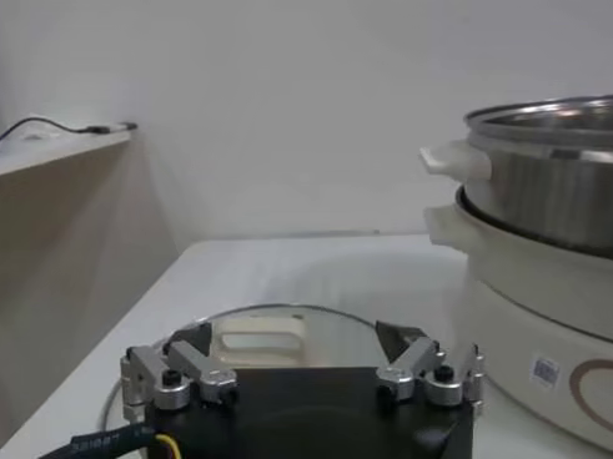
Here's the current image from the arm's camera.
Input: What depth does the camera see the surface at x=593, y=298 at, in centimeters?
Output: Estimated at 27.3 centimeters.
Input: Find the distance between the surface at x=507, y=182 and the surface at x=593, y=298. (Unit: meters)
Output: roughly 0.092 meters
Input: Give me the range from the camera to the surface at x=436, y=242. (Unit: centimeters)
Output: It's roughly 36.1 centimeters from the lens.
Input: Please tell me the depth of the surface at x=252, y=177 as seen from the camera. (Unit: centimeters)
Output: It's roughly 71.4 centimeters from the lens.
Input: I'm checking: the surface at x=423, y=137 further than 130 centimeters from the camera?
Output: Nope.
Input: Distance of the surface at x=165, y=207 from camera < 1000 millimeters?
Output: Yep.
